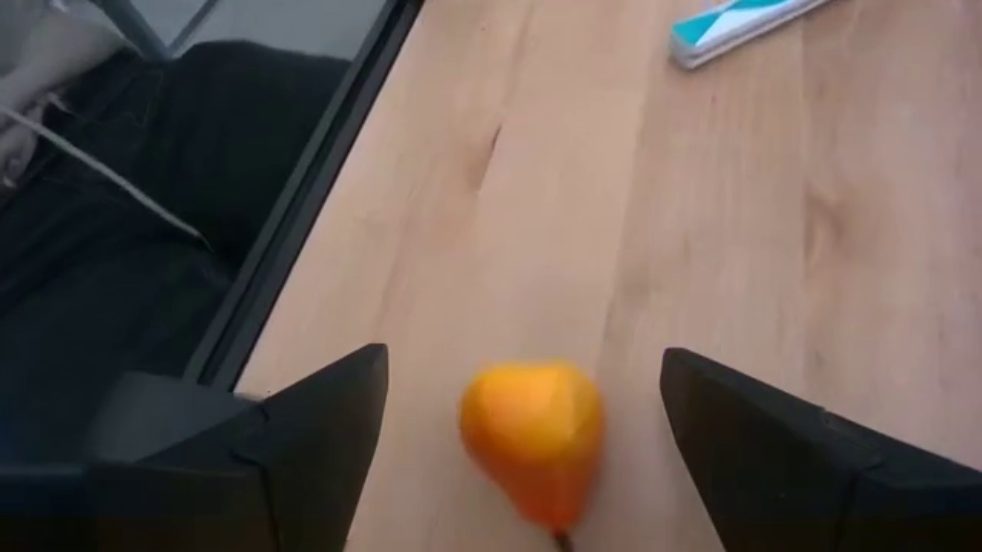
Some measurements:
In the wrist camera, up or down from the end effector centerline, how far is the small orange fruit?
0.7 cm down
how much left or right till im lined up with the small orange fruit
0.1 cm left
